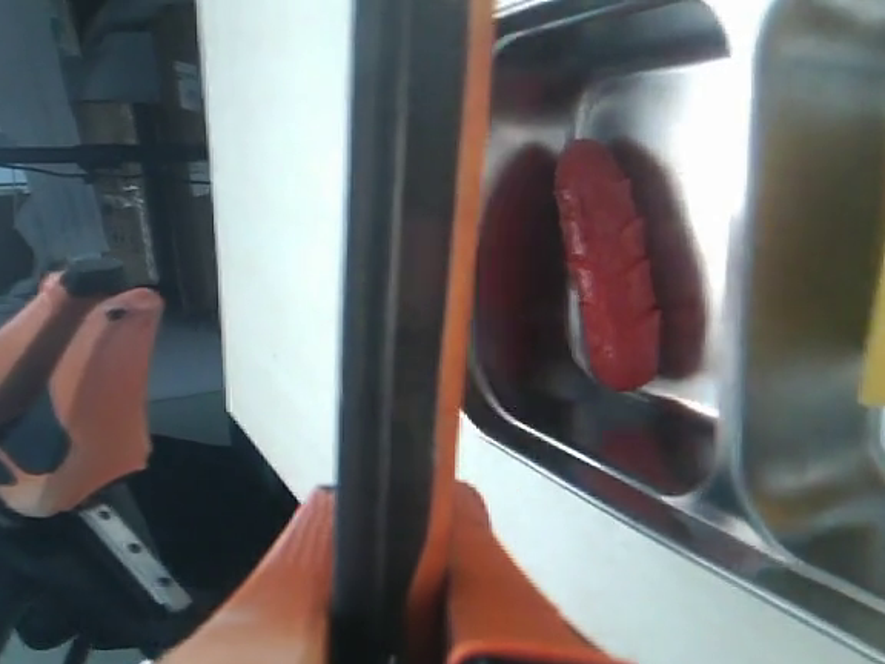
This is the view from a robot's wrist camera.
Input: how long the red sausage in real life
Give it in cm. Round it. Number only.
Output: 10
